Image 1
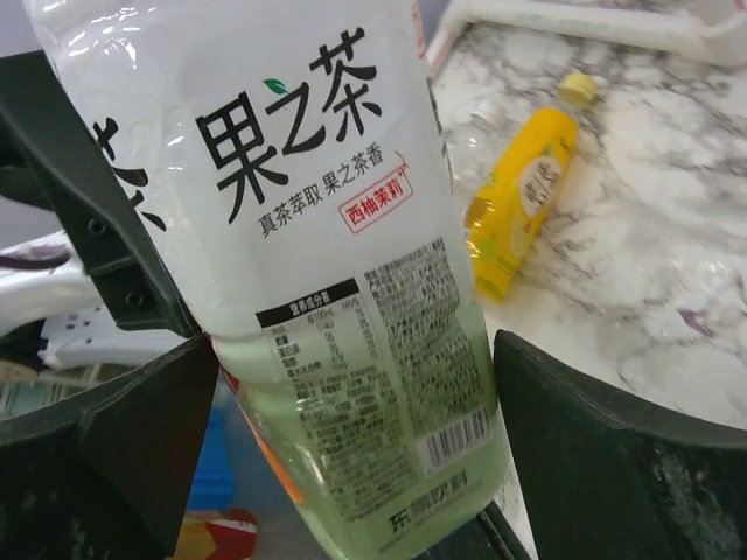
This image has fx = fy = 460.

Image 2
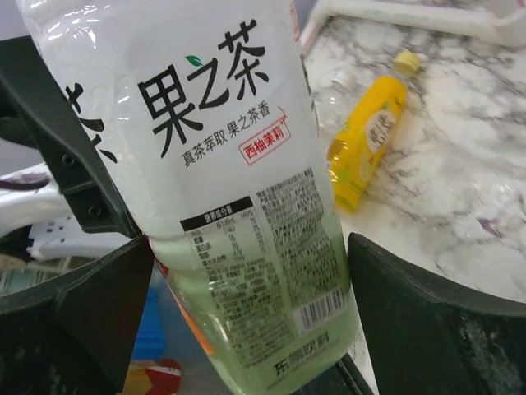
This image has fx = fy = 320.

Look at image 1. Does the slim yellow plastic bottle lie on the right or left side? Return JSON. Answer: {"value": "right"}
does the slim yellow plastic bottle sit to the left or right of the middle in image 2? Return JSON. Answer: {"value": "right"}
